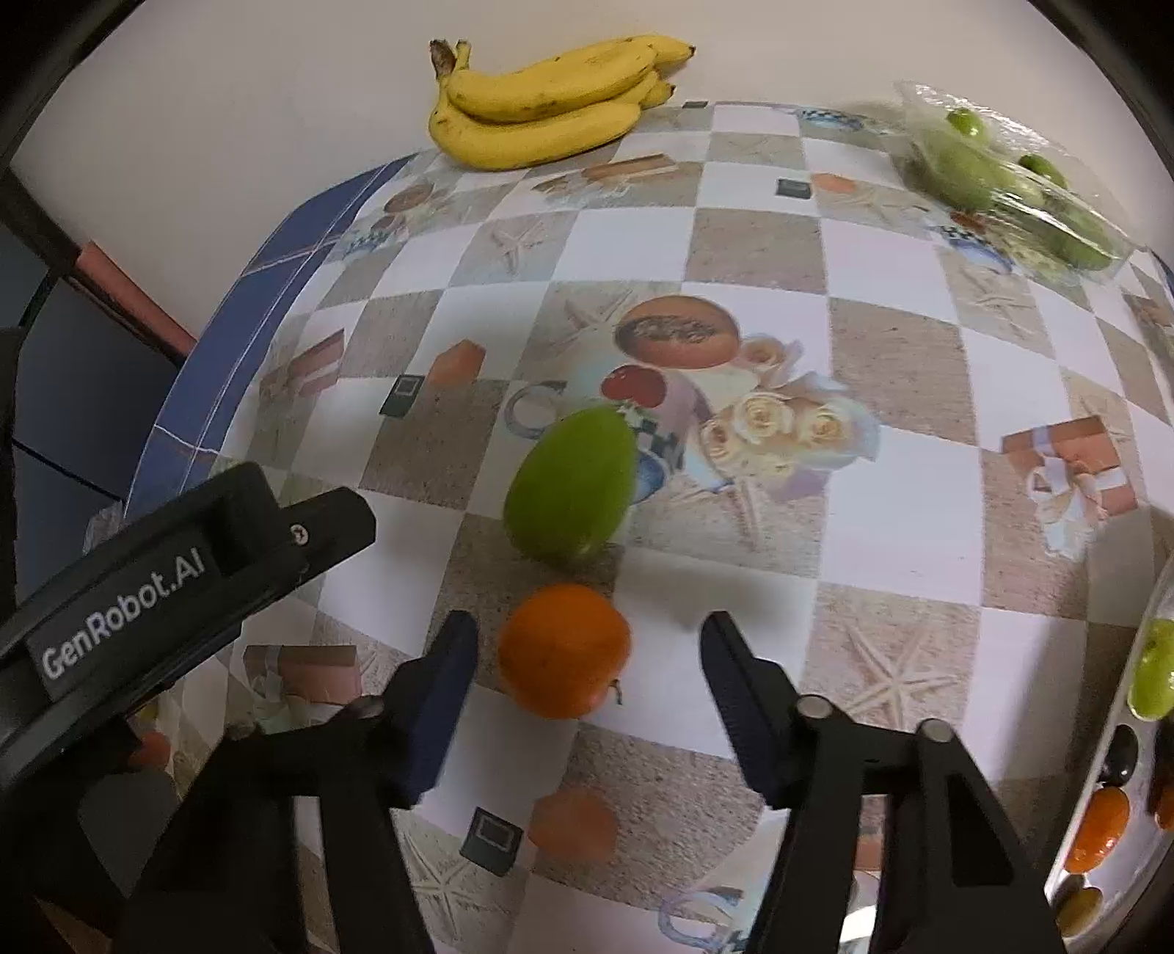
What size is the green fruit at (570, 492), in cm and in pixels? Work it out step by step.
Real span ≈ 5.3 cm
Edge pixels: (523, 553), (625, 423)
Span in the image = √((625 - 523)² + (553 - 423)²) = 165 px
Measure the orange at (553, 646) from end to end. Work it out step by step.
Real span ≈ 3.3 cm
Edge pixels: (508, 619), (613, 682)
Span in the image = √((613 - 508)² + (682 - 619)²) = 122 px
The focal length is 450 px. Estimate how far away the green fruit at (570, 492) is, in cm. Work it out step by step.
Depth = focal length × real span / span in the image = 450 × 5.3 / 165 = 14.5 cm
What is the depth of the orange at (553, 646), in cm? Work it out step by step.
Depth = focal length × real span / span in the image = 450 × 3.3 / 122 = 12.2 cm
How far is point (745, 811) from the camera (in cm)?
11.3
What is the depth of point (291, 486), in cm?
21.7
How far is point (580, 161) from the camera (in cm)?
25.6
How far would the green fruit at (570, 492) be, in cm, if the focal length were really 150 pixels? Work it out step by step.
Depth = focal length × real span / span in the image = 150 × 5.3 / 165 = 4.8 cm
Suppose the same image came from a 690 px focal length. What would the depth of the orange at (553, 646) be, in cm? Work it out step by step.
Depth = focal length × real span / span in the image = 690 × 3.3 / 122 = 18.7 cm
